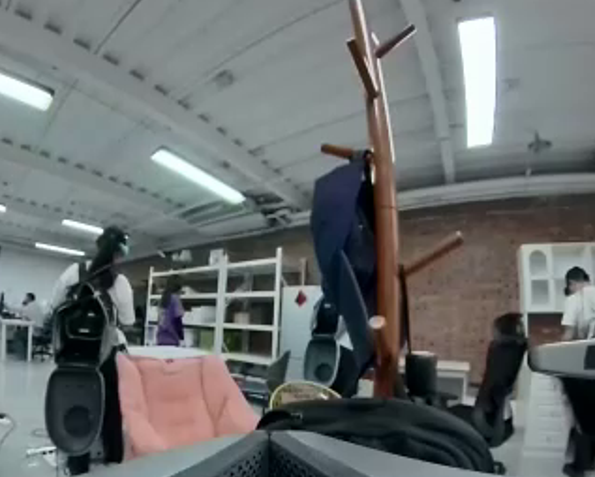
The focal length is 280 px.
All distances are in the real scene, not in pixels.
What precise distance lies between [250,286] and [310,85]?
3004 millimetres

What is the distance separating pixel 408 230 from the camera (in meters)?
3.557

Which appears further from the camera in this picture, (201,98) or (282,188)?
(282,188)

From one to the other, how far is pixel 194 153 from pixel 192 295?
220.7 cm

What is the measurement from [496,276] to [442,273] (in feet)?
2.038

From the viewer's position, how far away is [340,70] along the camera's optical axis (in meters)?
2.093

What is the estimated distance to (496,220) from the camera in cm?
305.2

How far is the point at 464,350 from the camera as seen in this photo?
2860 mm

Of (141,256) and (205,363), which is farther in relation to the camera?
(141,256)

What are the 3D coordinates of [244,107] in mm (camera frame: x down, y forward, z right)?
(-1185, 2488, -446)

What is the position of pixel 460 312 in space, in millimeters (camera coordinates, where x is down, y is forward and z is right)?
(784, 3008, 1888)

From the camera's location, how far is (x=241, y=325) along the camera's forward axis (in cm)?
365.5

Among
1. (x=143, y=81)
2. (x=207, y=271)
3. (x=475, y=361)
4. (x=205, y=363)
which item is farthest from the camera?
(x=207, y=271)

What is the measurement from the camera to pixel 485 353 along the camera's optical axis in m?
2.755

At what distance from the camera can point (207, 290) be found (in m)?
4.422

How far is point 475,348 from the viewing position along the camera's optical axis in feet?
9.240

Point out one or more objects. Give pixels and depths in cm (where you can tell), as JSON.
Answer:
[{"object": "backpack", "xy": [387, 429]}, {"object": "rack", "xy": [376, 200], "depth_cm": 39.8}]

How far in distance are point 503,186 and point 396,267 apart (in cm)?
318.2
